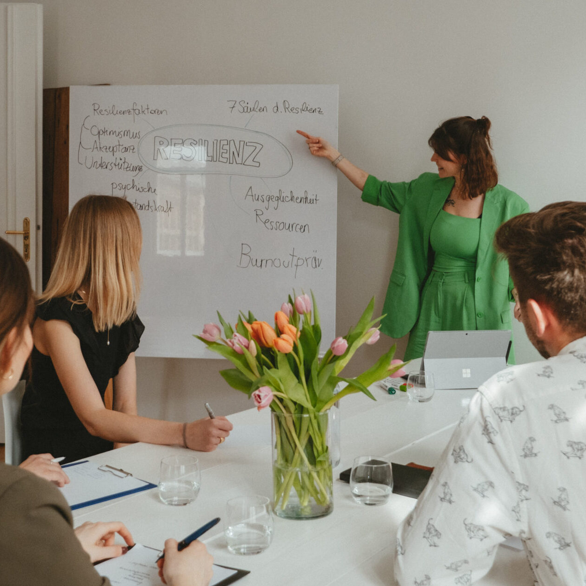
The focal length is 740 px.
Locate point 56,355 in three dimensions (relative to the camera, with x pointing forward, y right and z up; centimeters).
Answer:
(188, -59, -15)

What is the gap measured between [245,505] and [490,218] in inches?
81.6

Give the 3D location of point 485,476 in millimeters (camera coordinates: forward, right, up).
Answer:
(1059, 273, -258)

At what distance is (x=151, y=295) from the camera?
11.7ft

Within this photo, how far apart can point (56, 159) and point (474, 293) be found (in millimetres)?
2257

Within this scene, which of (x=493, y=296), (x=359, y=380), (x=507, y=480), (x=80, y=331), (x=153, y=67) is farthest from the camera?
(x=153, y=67)

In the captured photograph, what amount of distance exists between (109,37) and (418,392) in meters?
2.74

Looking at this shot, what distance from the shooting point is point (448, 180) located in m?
3.08

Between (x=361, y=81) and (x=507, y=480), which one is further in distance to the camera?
(x=361, y=81)

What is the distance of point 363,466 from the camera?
4.75 feet

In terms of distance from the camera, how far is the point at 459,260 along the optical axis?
307 centimetres

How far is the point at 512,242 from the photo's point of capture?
119cm

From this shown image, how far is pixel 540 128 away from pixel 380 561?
2355 mm

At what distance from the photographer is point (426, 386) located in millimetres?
2094

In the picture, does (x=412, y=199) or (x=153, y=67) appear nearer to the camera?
(x=412, y=199)

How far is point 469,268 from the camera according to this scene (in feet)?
10.1

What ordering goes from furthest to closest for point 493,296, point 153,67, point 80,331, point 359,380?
point 153,67 → point 493,296 → point 80,331 → point 359,380

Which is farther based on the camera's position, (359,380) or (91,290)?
(91,290)

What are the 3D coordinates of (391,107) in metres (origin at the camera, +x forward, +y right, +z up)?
(3.35, 0.45, 0.85)

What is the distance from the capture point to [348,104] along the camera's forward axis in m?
3.43

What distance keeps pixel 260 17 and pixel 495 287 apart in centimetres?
172

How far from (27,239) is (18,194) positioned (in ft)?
0.78

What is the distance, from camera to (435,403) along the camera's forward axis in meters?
2.13
